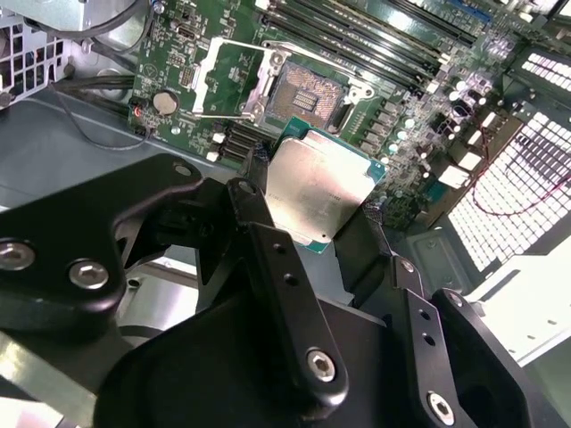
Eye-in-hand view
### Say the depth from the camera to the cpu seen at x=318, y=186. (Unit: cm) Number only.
14.5

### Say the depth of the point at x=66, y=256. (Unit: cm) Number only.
6.3

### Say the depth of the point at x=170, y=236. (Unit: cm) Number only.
10.5

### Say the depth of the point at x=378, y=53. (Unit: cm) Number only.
28.4

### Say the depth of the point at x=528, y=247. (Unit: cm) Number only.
24.0

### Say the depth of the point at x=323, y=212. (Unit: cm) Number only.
15.1

